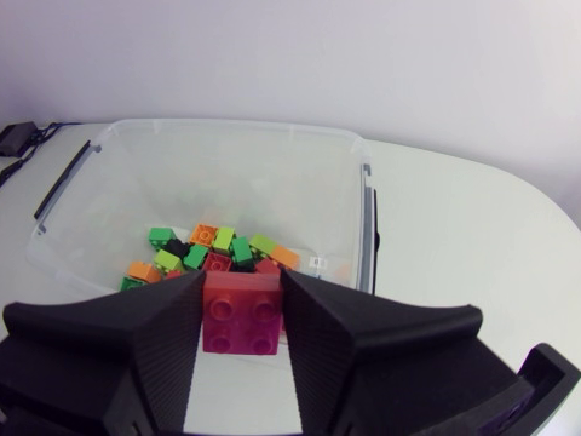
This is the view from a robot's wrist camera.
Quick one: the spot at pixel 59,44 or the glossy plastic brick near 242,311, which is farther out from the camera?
The spot at pixel 59,44.
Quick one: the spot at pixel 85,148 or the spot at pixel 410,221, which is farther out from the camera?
The spot at pixel 410,221.
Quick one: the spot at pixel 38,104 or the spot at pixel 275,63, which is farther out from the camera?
The spot at pixel 38,104.
